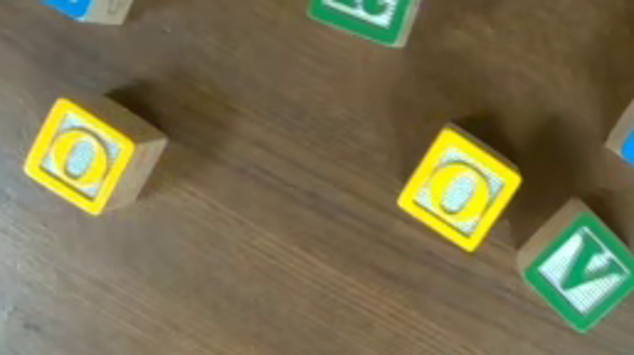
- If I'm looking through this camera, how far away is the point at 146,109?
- 30.6 centimetres
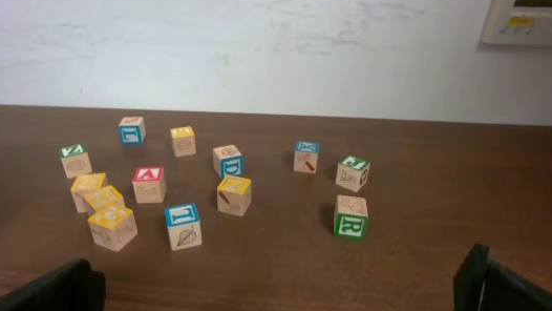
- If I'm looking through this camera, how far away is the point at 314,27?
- 54.9 centimetres
